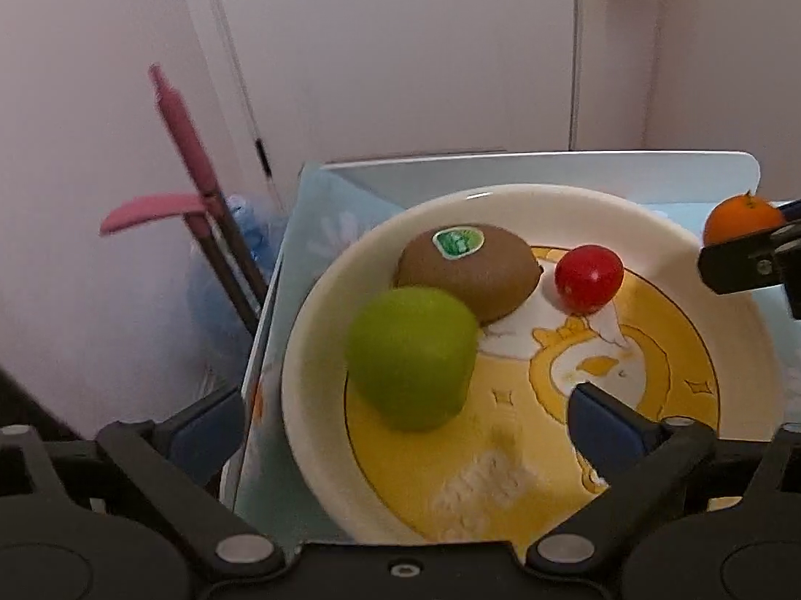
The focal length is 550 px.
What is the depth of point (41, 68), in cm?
59.6
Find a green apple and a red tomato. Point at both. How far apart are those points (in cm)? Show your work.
Green apple: at (411, 351), depth ~ 18.8 cm
Red tomato: at (589, 275), depth ~ 23.4 cm
Difference in the image plane ~ 8.4 cm
Depth difference = 23.4 - 18.8 = 4.6 cm
Straight-line distance = sqrt(difference in the image plane**2 + depth difference**2) = sqrt(8.4**2 + 4.6**2) = 9.6 cm
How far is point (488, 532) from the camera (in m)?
0.180
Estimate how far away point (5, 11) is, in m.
0.505
